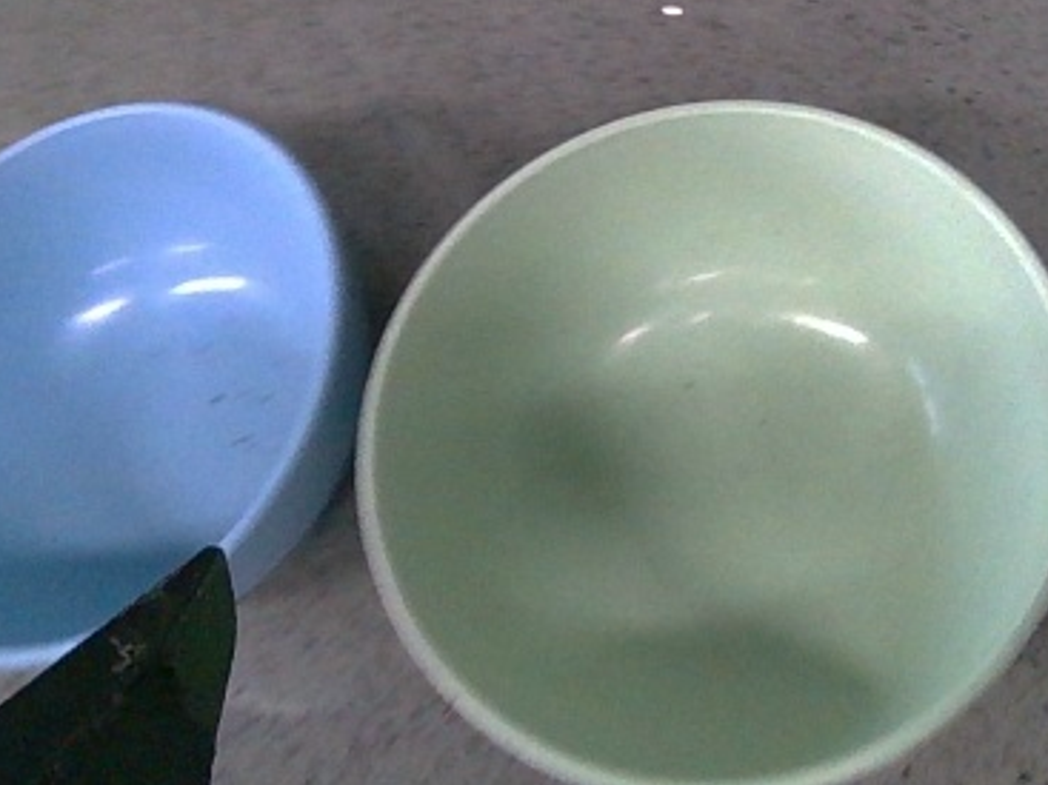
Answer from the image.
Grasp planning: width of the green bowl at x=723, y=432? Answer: About 132 mm.
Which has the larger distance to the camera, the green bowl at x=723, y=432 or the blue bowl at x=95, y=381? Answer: The blue bowl.
